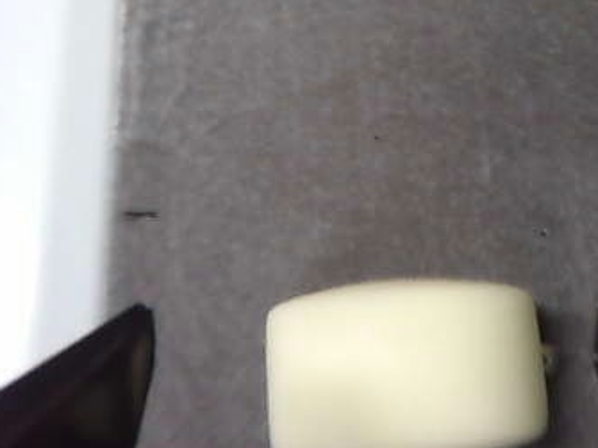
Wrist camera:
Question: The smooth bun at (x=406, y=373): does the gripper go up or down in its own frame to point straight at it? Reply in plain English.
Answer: In the end effector's frame, the vertical direction toward the smooth bun at (x=406, y=373) is down.

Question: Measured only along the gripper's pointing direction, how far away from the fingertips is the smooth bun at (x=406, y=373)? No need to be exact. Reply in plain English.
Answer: The fingertips would draw even with the smooth bun at (x=406, y=373) after a forward move of 0.03 m.

